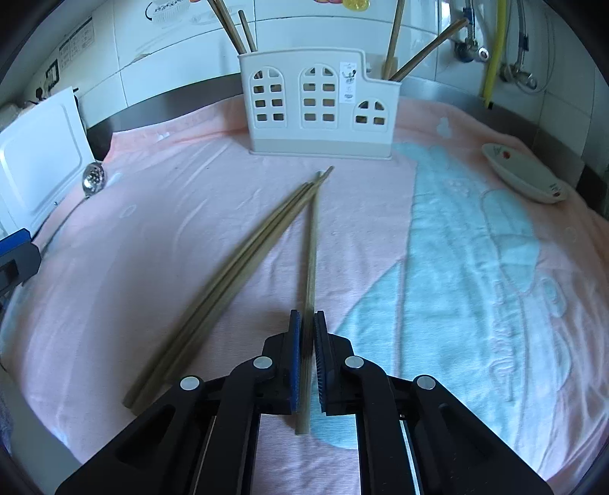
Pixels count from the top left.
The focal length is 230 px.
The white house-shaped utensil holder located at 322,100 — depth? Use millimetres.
224 mm
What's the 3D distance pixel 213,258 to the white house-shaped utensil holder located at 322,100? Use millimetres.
211 mm
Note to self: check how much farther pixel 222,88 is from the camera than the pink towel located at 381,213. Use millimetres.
129 mm
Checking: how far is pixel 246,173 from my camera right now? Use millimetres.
254 mm
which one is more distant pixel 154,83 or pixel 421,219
pixel 154,83
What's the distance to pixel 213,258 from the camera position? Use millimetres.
166 mm
